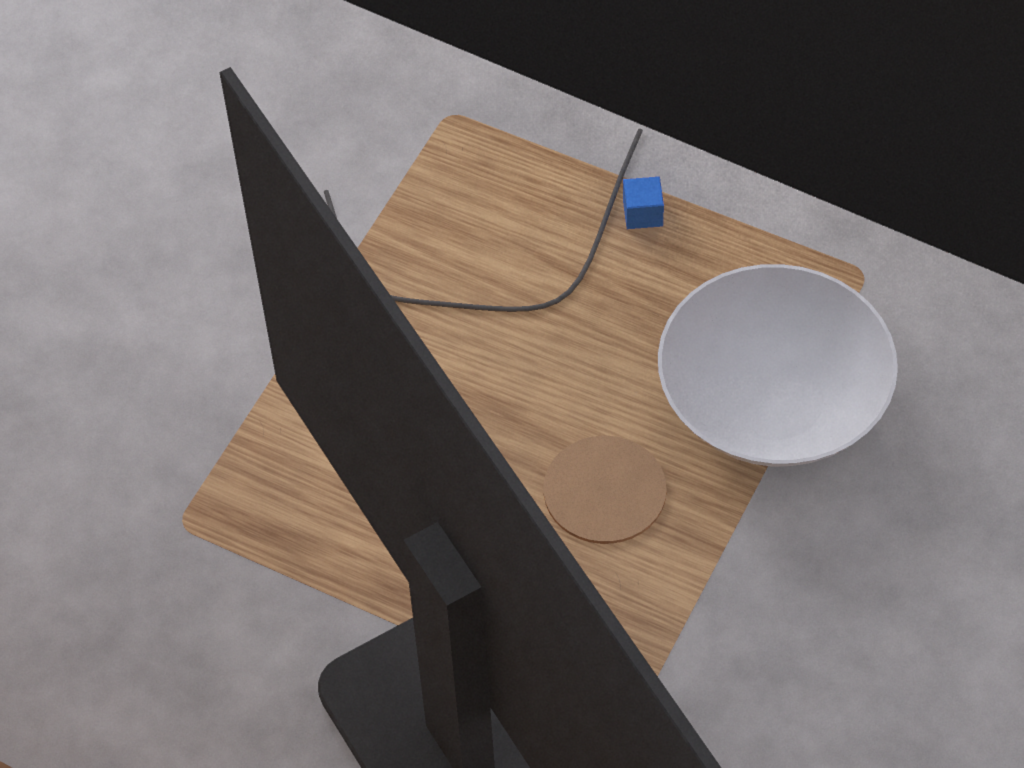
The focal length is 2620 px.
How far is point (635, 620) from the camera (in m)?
1.934
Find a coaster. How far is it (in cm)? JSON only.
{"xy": [604, 489], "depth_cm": 199.1}
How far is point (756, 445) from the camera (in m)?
2.007
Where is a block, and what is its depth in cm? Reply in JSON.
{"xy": [643, 202], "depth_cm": 210.6}
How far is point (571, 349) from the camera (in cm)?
206.7
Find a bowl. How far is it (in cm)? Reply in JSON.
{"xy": [777, 364], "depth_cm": 204.9}
